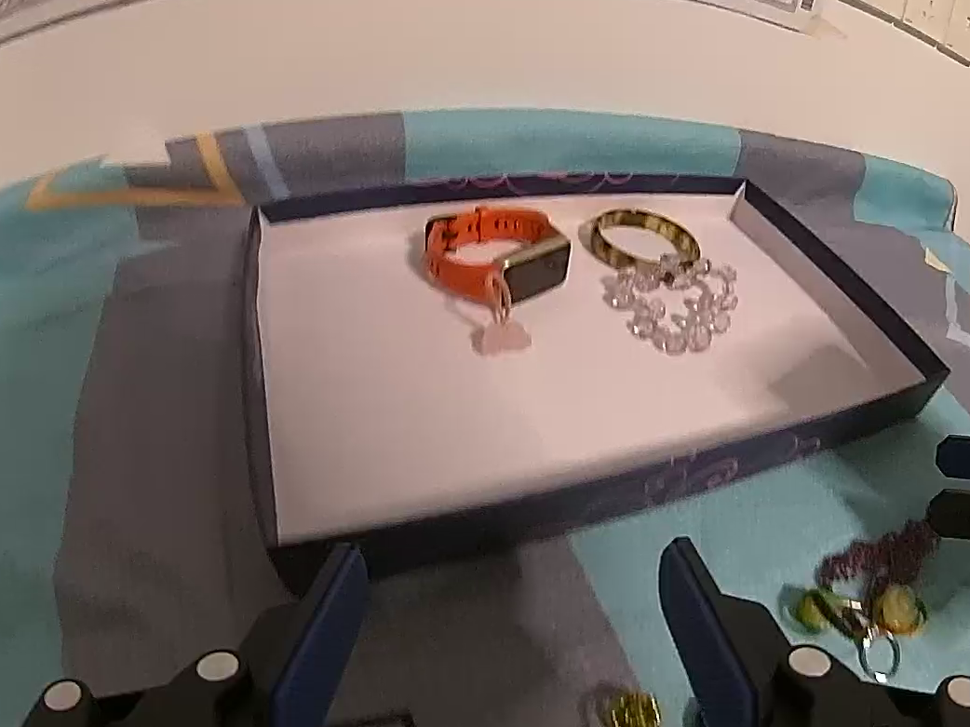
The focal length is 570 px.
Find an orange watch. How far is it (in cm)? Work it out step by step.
Pixel: (531, 272)
Edge pixels: (425, 252), (568, 263)
Apparent size = sqrt((568 - 425)**2 + (263 - 252)**2) = 143 px
Real size ~ 6.4 cm
Depth = focal length * real size / apparent size = 570 * 6.4 / 143 = 25.5 cm
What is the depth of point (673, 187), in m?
0.317
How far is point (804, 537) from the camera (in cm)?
18.4
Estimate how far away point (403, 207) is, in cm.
26.9
